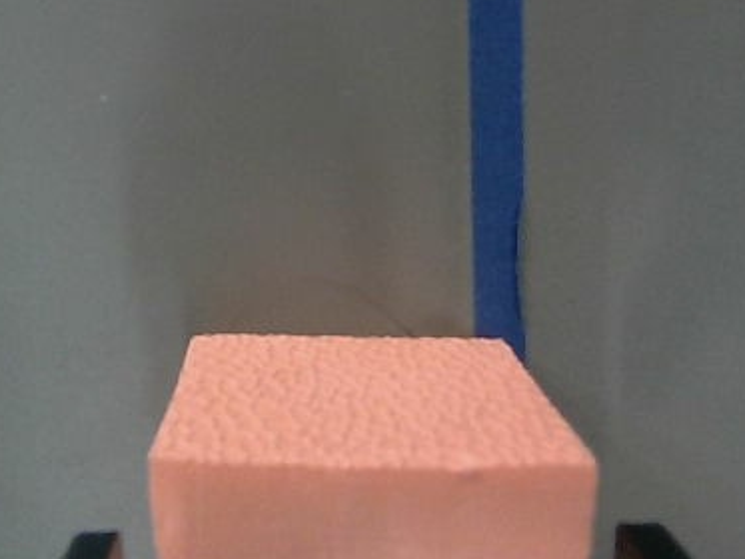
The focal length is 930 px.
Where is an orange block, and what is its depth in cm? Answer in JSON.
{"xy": [374, 504], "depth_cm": 11.9}
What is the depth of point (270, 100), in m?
0.17
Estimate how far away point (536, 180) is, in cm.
17.5
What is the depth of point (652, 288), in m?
0.18
